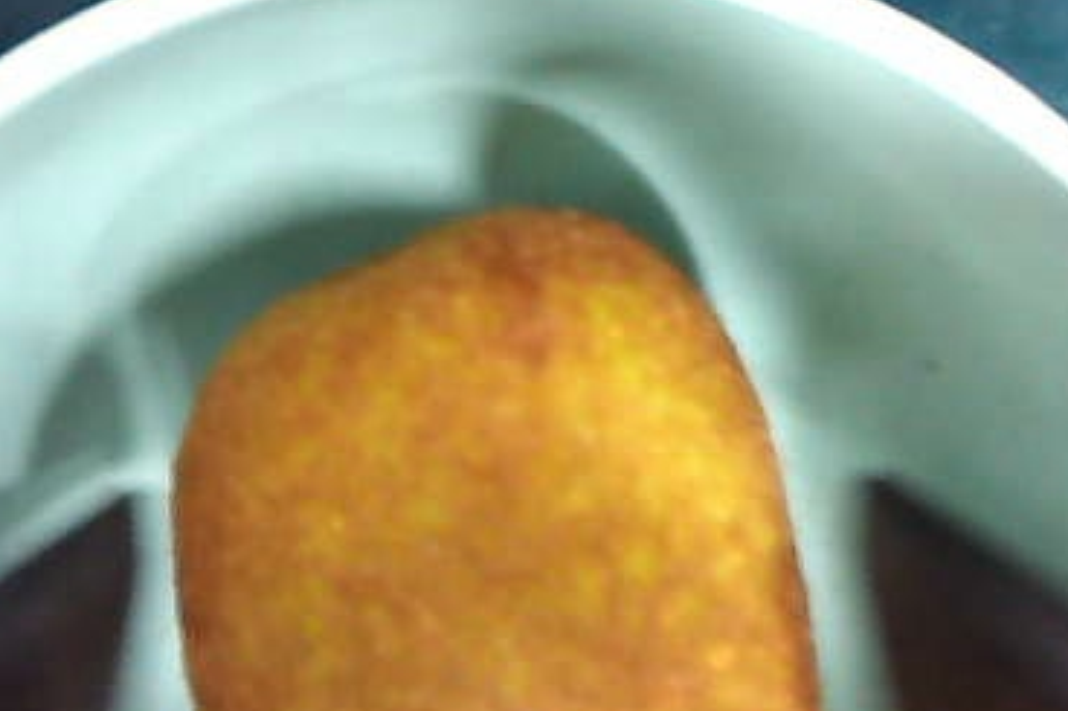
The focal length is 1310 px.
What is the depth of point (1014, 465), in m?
0.12
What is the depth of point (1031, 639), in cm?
8.9
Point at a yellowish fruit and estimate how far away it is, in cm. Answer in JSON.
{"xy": [500, 561], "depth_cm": 10.1}
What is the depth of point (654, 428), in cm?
10.5
